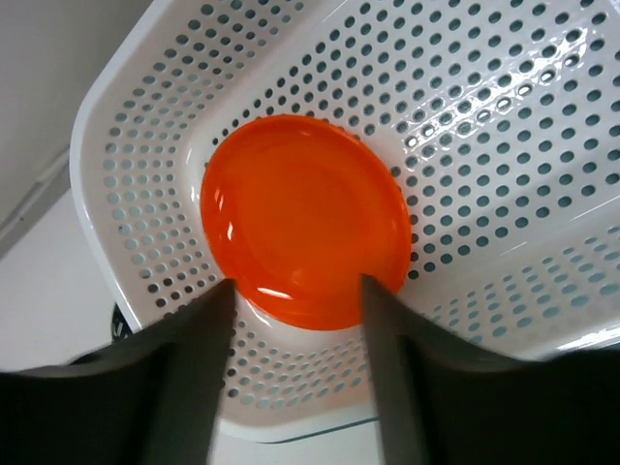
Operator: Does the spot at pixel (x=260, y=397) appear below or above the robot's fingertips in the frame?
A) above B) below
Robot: B)
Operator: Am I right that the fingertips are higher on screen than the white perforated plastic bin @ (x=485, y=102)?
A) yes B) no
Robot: B)
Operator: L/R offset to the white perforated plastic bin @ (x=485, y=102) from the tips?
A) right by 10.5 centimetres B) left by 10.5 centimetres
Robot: A)
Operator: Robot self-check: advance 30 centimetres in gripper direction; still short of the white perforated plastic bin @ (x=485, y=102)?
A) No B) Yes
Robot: A)
